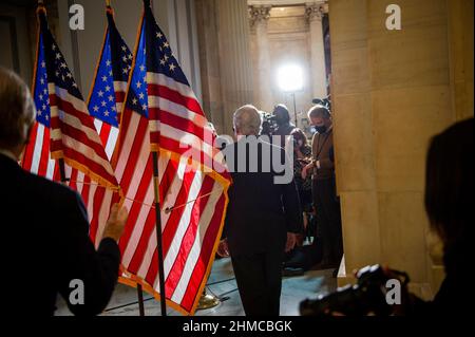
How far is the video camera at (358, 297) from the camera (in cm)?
155.2
